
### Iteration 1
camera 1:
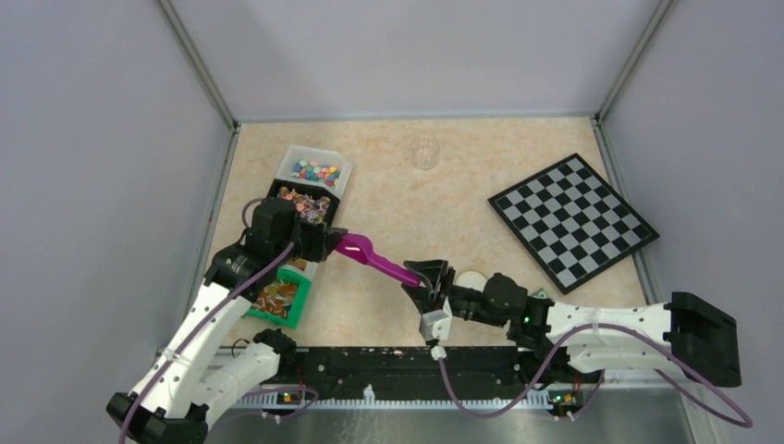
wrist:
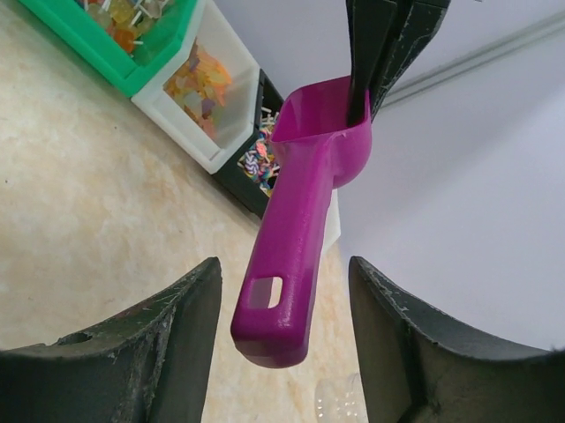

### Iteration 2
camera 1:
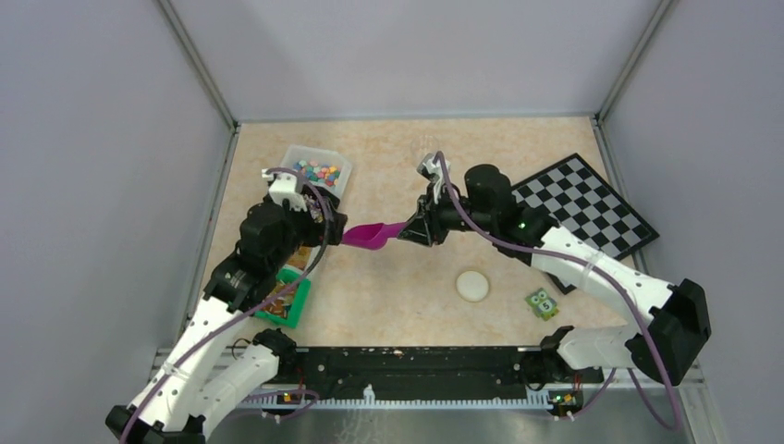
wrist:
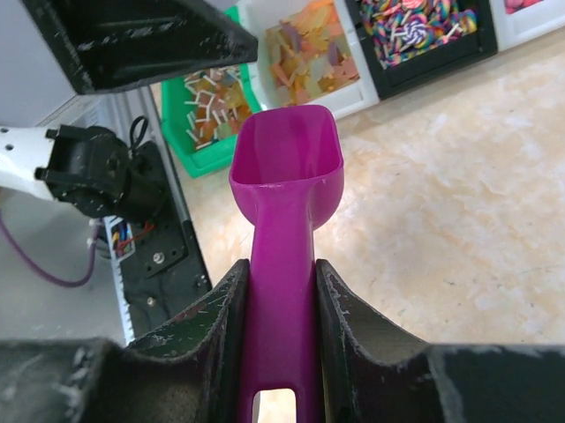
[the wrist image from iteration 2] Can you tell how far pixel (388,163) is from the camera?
About 0.403 m.
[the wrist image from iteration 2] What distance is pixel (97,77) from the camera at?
About 0.179 m.
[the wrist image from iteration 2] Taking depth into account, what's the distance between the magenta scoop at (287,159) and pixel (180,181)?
About 0.325 m.
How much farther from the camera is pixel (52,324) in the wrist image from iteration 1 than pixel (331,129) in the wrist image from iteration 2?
0.048 m.
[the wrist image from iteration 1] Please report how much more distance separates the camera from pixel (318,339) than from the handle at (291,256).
About 0.472 m.
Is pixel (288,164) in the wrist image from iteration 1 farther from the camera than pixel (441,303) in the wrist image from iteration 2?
Nope.
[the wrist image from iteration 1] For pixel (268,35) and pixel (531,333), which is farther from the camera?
Pixel (268,35).
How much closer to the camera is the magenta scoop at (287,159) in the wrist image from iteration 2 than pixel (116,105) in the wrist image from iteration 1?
0.154 m.
